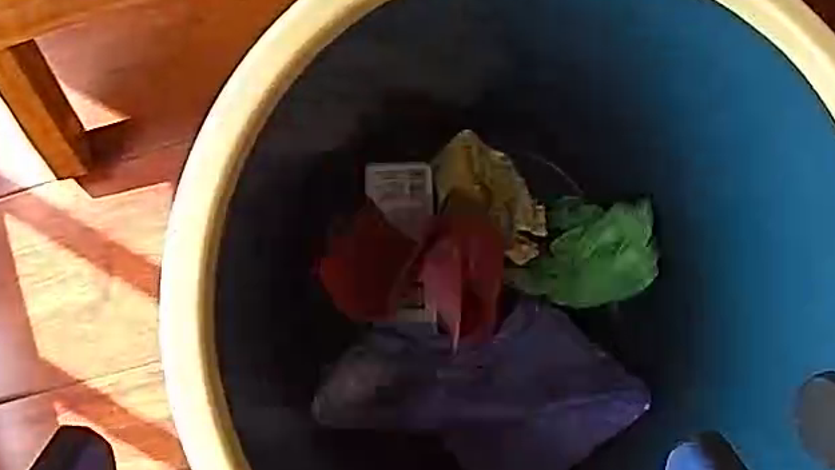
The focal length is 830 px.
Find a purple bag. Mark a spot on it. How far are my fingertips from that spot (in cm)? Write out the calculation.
Where the fingertips would meet: at (385, 448), depth: about 13.1 cm
Purple bag: at (521, 405), depth: about 36.9 cm
Forward = object depth - fingertip depth = 36.9 - 13.1 = 23.8 cm
Right of the fingertips: about 6.2 cm
Down from the fingertips: about 4.4 cm
Total distance = sqrt(forward^2 + right^2 + down^2) = sqrt(23.8^2 + 6.2^2 + 4.4^2) = 25.0 cm
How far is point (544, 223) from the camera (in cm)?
37.5
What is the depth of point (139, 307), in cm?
47.7
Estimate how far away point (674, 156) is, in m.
0.328
